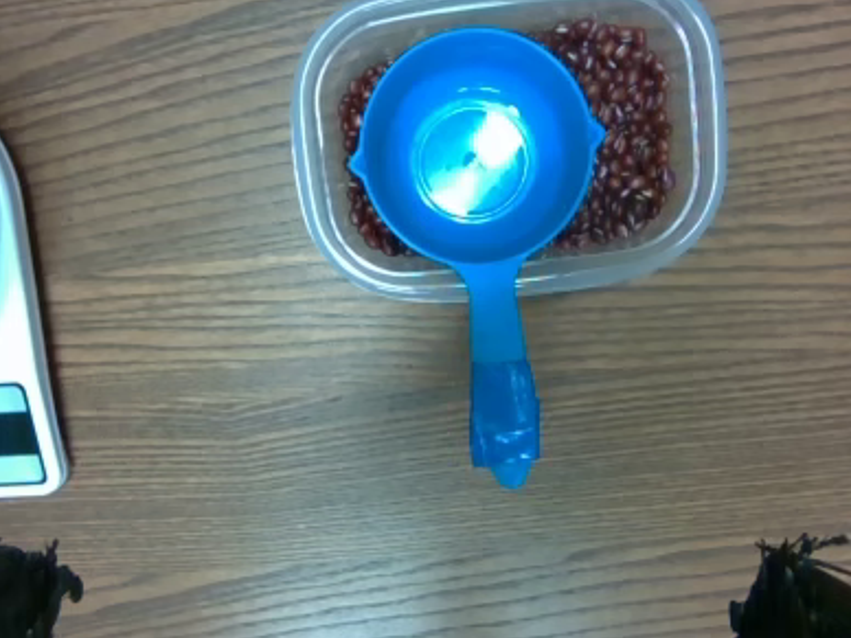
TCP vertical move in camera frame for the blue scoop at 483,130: up
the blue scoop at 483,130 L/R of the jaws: right
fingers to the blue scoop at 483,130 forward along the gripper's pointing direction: 0.235 meters
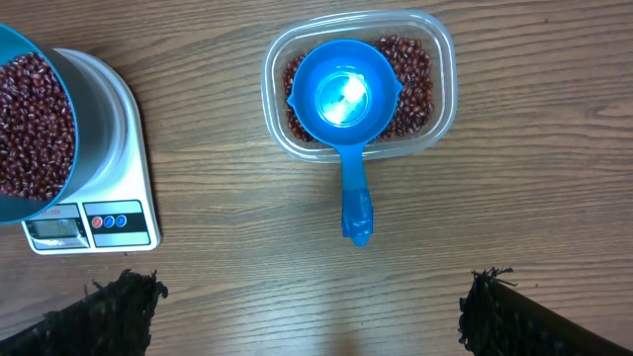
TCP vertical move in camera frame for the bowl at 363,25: up
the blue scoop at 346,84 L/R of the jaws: right
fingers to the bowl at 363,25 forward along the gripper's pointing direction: 0.219 meters
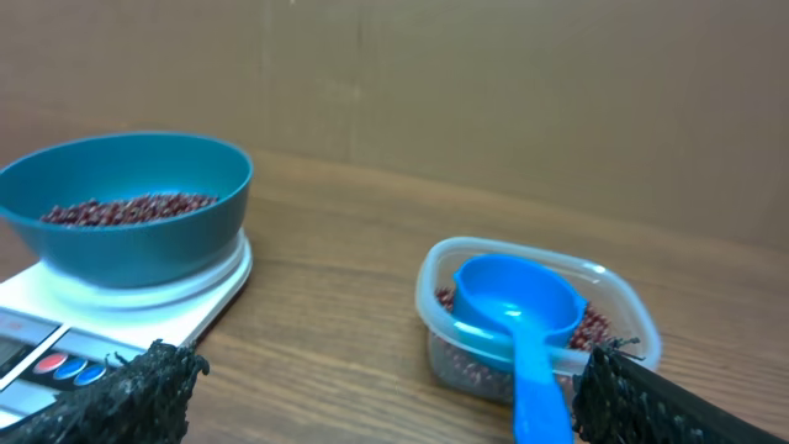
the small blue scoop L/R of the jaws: right
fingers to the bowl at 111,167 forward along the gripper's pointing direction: 0.267 meters
